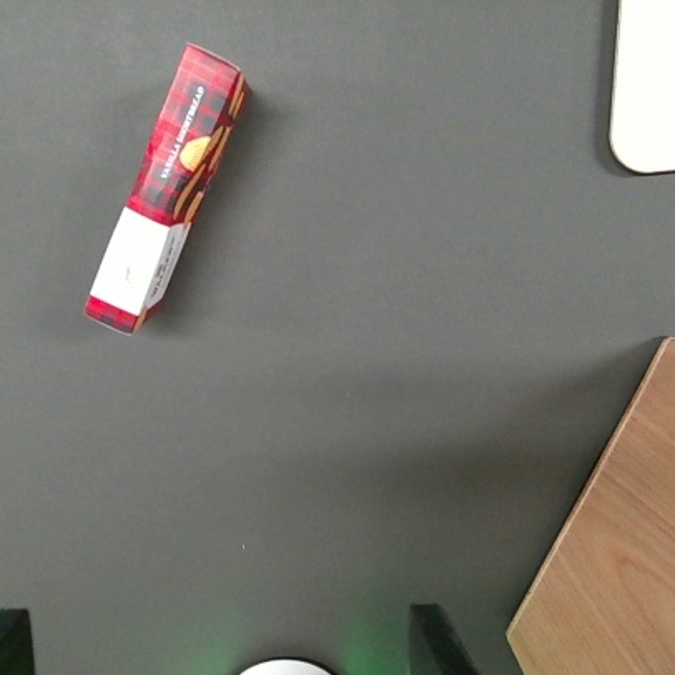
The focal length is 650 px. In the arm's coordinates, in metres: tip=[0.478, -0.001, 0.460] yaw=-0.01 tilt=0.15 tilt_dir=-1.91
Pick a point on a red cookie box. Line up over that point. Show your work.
Red cookie box: at (168, 185)
Going straight down, the gripper lands at: (271, 313)
Gap right in the image ≈ -0.071 m
Gap up in the image ≈ 0.111 m
Image right, in the arm's axes = (cos(yaw), sin(yaw)) = (cos(-0.01), sin(-0.01)) = (1.000, -0.010)
Image up, in the arm's axes = (-sin(yaw), cos(yaw)) = (0.010, 1.000)
Move = gap right × image right + gap up × image up = -0.071 × (1.000, -0.010) + 0.111 × (0.010, 1.000) = (-0.070, 0.112) m
New position = tip + move = (0.478, -0.001) + (-0.070, 0.112) = (0.408, 0.111) m
Distance to move = √((-0.070)² + 0.112²) = 0.132 m
Lined up to begin with (within 0.02 m)? 0.132 ≥ 0.02, so no
